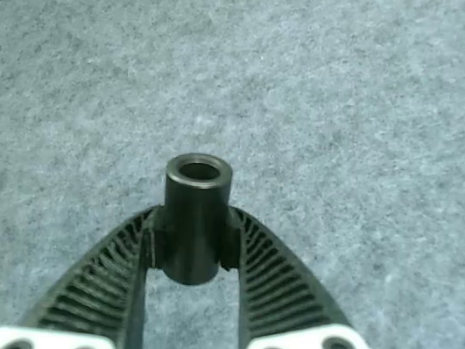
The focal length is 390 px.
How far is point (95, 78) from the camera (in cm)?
23.1
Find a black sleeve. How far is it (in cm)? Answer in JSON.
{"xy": [193, 210], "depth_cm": 10.8}
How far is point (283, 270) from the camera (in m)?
0.095
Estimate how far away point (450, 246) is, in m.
0.148
